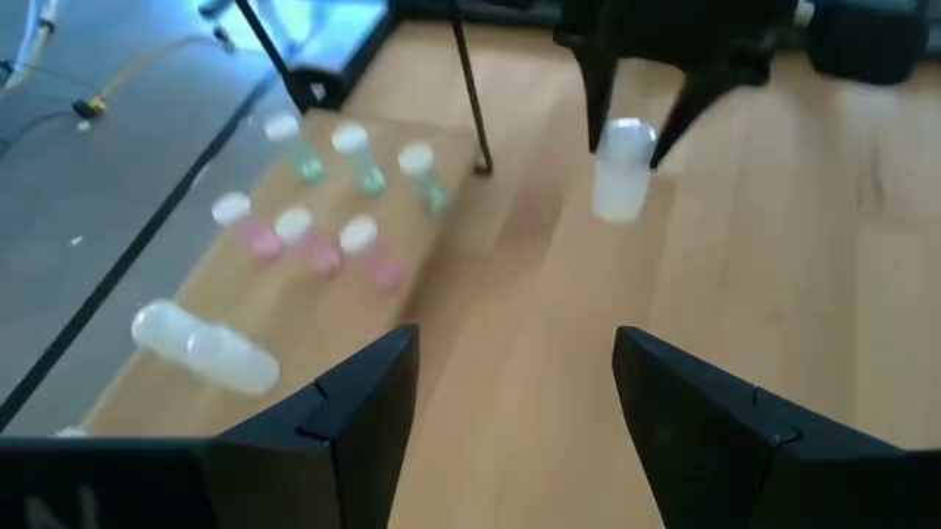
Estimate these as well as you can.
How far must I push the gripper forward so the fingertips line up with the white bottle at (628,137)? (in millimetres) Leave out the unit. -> 183
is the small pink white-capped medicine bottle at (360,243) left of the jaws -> yes
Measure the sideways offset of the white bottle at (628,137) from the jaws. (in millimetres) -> right by 77
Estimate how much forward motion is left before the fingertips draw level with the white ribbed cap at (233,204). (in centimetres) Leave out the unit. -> 25.8
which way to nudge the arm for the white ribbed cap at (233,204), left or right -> left
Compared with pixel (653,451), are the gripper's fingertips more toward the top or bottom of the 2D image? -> top
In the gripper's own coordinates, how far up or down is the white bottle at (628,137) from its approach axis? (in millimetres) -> up by 34
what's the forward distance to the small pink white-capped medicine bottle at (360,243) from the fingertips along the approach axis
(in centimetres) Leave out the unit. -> 20.8
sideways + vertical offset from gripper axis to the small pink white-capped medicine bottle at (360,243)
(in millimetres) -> left by 87, down by 37
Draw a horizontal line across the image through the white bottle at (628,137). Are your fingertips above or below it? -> below
